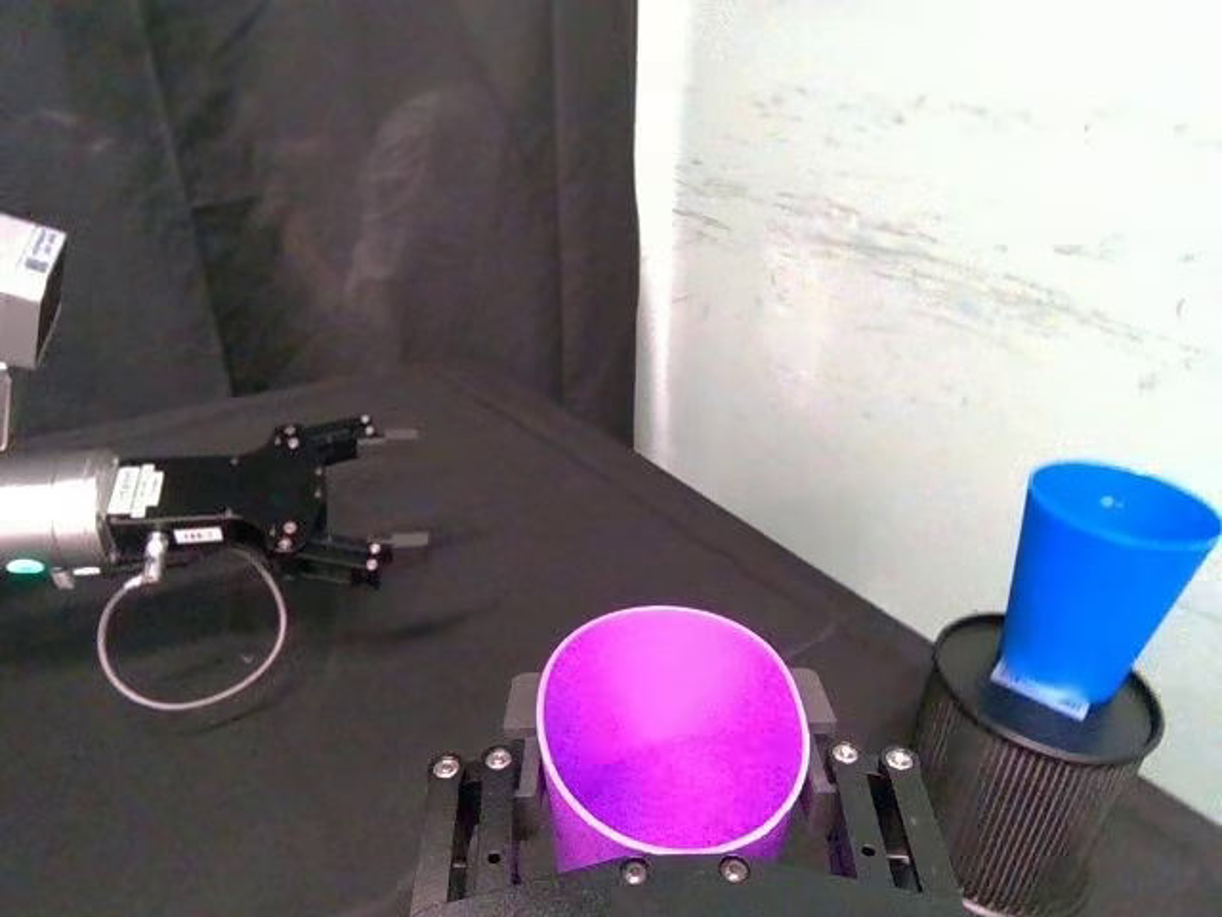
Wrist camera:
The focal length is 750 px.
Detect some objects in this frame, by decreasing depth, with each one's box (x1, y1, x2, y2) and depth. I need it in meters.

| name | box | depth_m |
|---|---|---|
| black mesh cylinder | [915, 615, 1163, 917] | 0.283 |
| blue cup | [1002, 462, 1222, 703] | 0.259 |

